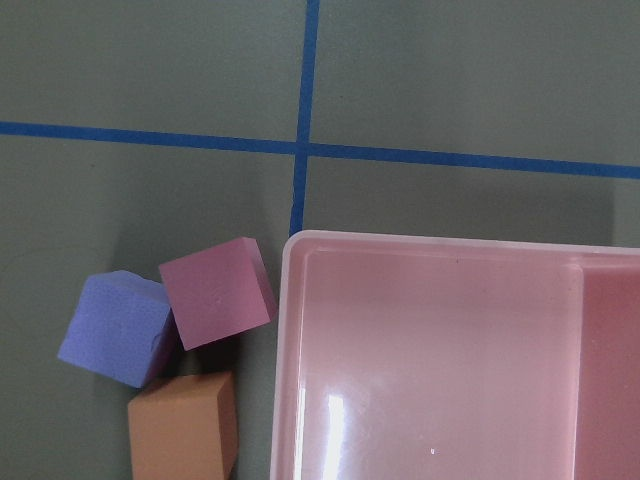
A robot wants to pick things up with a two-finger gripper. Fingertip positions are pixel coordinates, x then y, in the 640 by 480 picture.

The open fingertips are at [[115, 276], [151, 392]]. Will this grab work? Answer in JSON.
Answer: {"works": false, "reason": "finger_hits_object"}

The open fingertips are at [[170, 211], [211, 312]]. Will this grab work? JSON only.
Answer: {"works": false, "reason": "finger_hits_object"}

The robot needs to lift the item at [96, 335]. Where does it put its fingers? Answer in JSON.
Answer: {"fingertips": [[159, 252], [187, 363]]}

